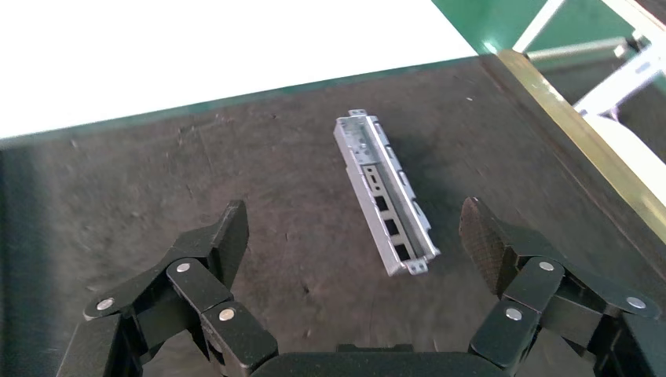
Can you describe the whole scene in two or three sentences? A long, narrow silver metal part with rectangular openings lies on a dark, worn work surface, with the open black jaws of a gripper reaching in from the bottom left and bottom right. A bright white area fills the upper left beyond the surface. At the upper right, past a brass-coloured edge strip, there are pale bars and a patch of green.
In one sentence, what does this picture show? A robot gripper's two open black jaws are positioned around a long silver metal part with rectangular openings, lying on a dark surface.
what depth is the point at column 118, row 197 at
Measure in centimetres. 22.8 cm
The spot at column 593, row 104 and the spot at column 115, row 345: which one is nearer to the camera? the spot at column 115, row 345
